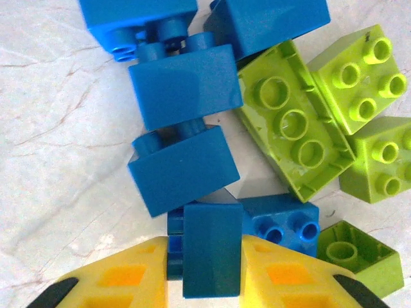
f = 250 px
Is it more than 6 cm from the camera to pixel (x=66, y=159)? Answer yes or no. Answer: yes
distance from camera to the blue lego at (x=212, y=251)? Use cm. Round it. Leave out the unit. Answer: 8
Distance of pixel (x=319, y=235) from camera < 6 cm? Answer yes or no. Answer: no
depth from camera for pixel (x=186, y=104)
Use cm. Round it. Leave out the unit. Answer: 8
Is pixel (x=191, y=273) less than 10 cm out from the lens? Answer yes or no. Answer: yes
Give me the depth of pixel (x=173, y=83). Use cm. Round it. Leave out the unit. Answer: 7
